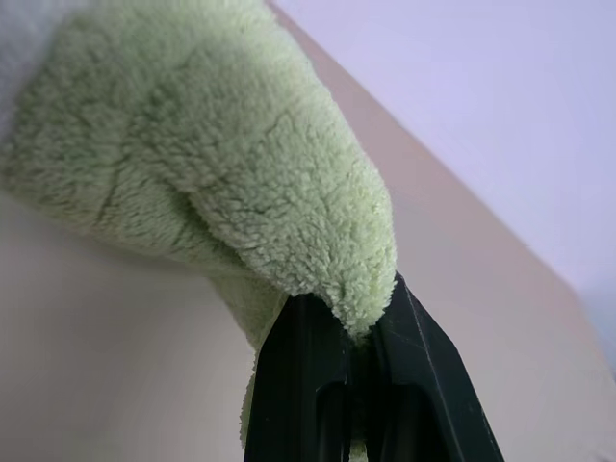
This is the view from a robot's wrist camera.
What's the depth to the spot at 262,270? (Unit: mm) It's about 65 millimetres away.
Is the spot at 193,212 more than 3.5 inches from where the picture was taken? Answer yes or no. No
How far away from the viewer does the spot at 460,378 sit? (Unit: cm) The camera is 6.2 centimetres from the spot at 460,378.
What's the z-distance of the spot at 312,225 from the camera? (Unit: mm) Roughly 62 millimetres.
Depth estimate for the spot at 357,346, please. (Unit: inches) That's 2.6 inches.
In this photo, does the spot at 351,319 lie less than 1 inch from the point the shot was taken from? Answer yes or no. No
